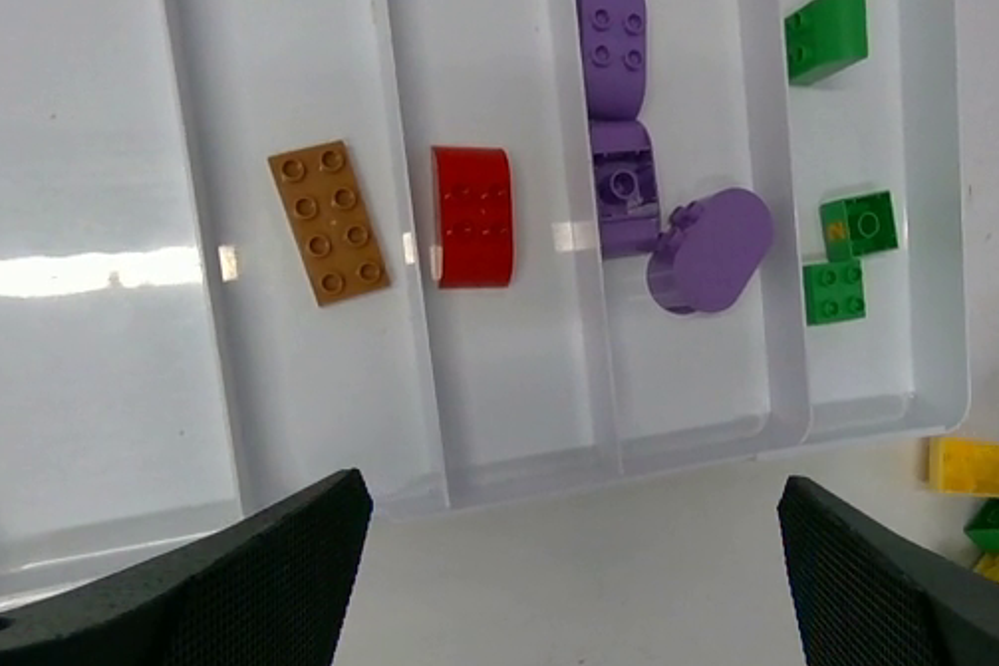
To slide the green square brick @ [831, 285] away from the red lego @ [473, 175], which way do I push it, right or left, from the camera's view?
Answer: right
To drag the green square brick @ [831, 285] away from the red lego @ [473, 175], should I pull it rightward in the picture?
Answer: yes
